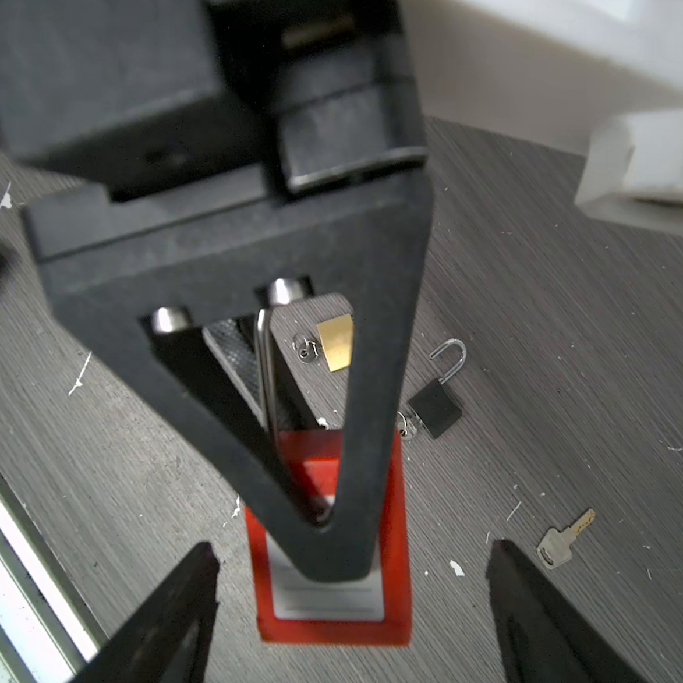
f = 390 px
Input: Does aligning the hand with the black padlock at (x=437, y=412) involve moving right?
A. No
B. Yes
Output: B
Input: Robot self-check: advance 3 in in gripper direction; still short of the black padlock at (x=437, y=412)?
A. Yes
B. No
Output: A
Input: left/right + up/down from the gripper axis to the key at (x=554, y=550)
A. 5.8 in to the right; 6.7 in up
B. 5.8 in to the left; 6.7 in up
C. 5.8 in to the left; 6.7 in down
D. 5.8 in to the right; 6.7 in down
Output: D
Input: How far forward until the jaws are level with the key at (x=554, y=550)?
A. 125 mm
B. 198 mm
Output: A
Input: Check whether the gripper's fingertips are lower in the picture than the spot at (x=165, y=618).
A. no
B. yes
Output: A
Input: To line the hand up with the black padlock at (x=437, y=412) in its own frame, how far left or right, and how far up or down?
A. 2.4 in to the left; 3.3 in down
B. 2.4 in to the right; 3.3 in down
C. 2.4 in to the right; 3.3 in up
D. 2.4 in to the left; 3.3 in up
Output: B
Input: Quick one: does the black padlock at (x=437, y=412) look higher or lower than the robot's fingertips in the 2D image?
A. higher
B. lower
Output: A
